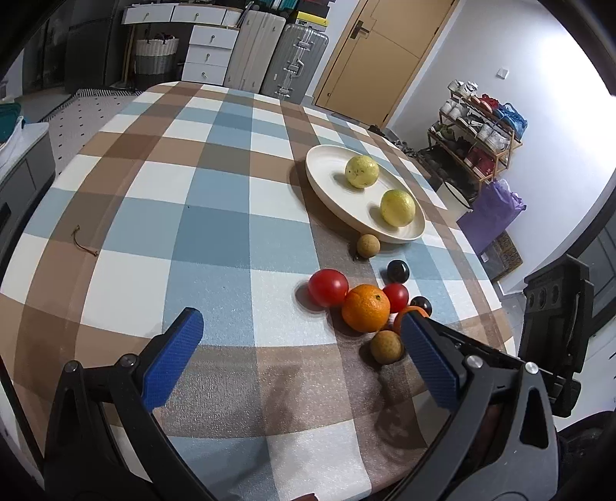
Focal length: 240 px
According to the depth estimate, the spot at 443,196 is 1.364 m from the camera.
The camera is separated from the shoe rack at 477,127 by 1.253 m.
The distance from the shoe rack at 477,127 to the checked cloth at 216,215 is 1.924 m.
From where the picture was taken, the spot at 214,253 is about 0.210 m away.
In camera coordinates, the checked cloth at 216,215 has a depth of 0.240 m.
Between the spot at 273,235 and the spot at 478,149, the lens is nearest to the spot at 273,235.
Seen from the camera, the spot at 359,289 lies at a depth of 0.206 m.
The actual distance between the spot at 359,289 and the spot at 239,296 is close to 0.106 m.
